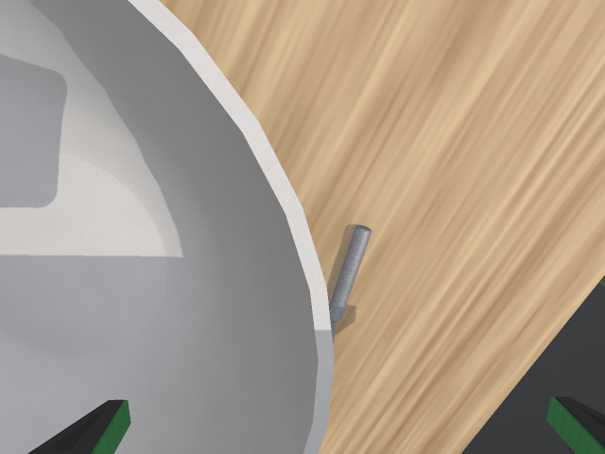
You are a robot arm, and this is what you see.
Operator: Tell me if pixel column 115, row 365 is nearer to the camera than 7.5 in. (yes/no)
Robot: yes
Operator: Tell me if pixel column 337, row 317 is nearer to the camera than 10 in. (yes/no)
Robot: yes
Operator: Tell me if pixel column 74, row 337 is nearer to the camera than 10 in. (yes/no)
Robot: yes
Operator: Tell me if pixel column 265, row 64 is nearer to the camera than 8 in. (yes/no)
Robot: yes
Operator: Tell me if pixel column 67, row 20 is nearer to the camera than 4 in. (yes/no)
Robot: yes
